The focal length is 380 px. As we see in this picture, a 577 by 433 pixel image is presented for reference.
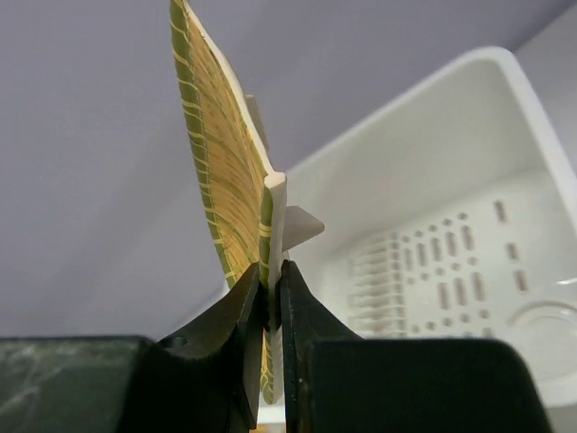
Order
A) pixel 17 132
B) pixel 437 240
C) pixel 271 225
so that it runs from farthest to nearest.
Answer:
1. pixel 17 132
2. pixel 437 240
3. pixel 271 225

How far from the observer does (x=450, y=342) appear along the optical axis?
0.034 meters

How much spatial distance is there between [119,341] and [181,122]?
54.9cm

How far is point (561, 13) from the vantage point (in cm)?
48.0

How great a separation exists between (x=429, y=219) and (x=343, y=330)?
393 mm

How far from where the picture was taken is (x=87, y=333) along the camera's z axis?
86.1cm

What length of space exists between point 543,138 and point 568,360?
0.185 metres

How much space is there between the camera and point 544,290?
12.52 inches

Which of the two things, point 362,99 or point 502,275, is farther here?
point 362,99

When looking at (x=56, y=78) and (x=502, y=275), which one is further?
(x=56, y=78)

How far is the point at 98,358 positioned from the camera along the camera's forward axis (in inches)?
1.29

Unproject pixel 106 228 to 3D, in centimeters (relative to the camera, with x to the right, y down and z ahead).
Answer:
(-32.2, 2.2, 65.9)

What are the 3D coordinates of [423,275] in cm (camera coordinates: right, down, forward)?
(15.1, 6.5, 41.5)

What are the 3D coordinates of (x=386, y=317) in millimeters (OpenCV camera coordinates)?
(111, 116, 424)

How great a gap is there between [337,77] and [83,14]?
1.063ft

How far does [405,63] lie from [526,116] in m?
0.317

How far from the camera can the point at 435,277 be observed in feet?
1.323

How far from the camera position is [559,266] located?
0.316m

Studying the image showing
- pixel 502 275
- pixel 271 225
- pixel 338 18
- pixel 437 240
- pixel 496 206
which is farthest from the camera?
pixel 338 18

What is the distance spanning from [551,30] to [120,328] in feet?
3.134

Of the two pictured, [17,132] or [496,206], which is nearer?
[496,206]

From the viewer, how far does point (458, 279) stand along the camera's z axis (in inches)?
15.06

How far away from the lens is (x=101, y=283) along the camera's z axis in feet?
2.470
